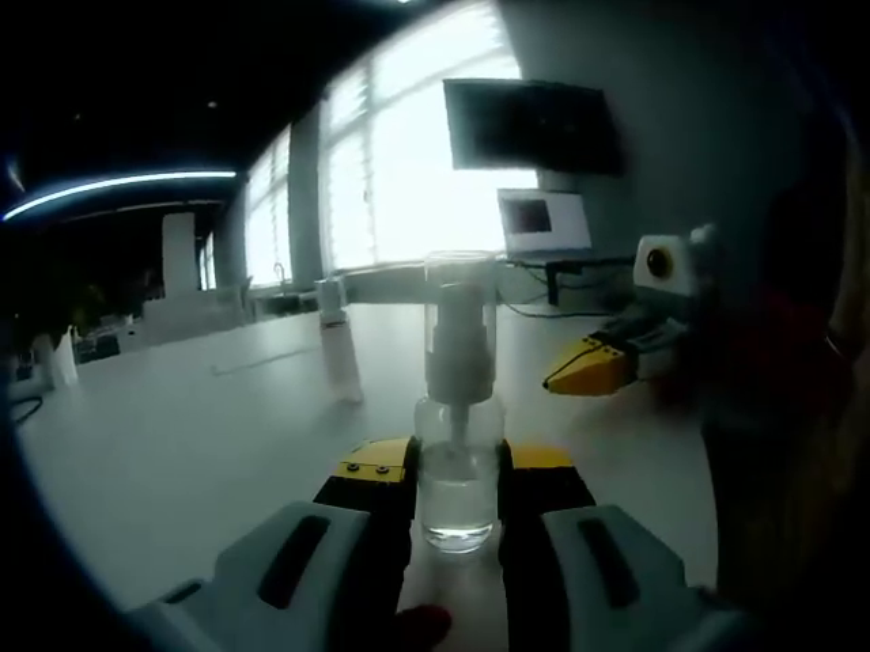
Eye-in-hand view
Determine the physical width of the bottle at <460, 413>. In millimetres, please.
approximately 28 mm

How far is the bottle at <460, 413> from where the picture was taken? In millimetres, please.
approximately 87 mm

